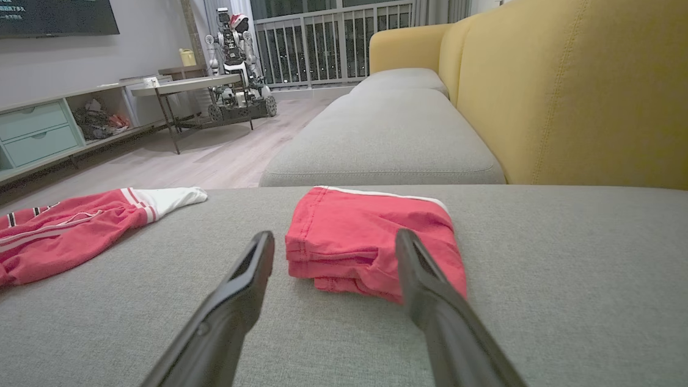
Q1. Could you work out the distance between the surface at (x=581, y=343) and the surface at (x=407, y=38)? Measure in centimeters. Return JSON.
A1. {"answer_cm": 288.0}

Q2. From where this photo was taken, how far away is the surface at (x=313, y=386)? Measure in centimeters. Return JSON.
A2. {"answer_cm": 19.6}

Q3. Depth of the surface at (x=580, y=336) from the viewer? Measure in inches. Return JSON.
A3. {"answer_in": 8.4}

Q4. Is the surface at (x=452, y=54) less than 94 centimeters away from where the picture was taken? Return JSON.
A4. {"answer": false}

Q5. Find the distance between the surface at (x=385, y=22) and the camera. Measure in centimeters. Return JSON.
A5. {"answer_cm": 365.4}

